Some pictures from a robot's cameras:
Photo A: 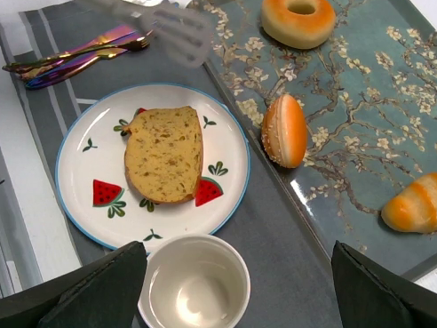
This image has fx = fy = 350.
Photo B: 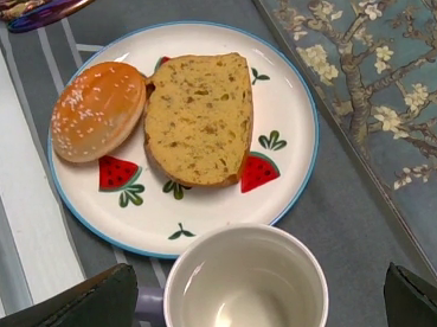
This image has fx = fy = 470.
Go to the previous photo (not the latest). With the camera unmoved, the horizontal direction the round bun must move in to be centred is left.
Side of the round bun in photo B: left.
